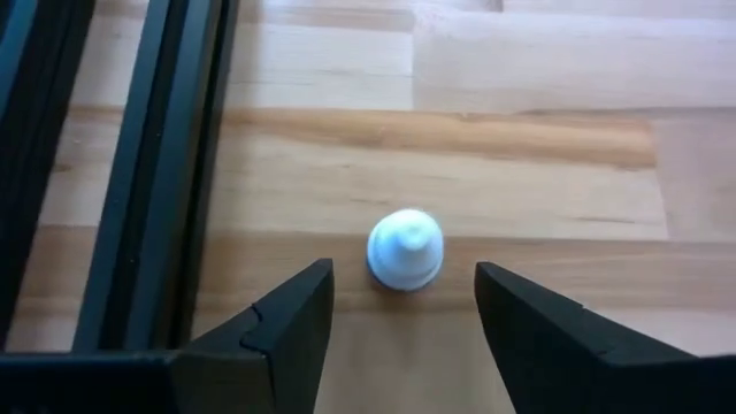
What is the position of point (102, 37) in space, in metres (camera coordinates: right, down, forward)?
(-0.101, -0.065, 0.139)

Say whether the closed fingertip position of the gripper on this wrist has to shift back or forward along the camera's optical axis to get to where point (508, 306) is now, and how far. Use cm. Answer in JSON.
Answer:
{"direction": "back", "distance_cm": 2.4}

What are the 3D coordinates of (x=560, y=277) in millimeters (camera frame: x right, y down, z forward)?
(59, 21, 115)

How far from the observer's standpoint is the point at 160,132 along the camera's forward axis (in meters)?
0.111

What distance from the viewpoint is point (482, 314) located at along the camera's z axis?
0.330ft

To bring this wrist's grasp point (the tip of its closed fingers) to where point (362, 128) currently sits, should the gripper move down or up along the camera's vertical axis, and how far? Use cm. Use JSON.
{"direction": "up", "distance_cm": 4.7}

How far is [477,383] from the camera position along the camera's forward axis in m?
0.107

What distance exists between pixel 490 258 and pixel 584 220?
0.034 metres

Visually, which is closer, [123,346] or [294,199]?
[123,346]

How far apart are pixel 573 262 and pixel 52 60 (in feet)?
0.605

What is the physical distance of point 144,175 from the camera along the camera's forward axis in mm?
107

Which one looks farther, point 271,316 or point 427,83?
point 427,83

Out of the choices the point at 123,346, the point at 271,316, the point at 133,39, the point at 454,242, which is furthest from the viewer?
the point at 133,39

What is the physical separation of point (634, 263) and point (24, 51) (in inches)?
8.02

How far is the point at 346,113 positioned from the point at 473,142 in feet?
0.146

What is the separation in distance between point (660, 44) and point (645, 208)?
6.6cm

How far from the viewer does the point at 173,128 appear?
110mm

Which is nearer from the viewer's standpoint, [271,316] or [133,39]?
[271,316]

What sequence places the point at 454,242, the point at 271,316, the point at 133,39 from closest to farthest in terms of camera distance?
the point at 271,316 → the point at 454,242 → the point at 133,39

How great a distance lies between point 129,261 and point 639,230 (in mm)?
153

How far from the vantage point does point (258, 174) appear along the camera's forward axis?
124 mm

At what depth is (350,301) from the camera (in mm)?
113

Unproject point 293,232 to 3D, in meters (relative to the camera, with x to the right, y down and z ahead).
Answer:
(-0.025, 0.007, 0.119)

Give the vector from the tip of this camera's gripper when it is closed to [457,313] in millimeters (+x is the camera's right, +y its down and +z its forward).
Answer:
(16, 12, 3)

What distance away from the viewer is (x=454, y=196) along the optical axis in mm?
122

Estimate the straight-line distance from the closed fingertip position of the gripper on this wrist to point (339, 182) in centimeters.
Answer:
3.8

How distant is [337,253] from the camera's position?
0.384 feet
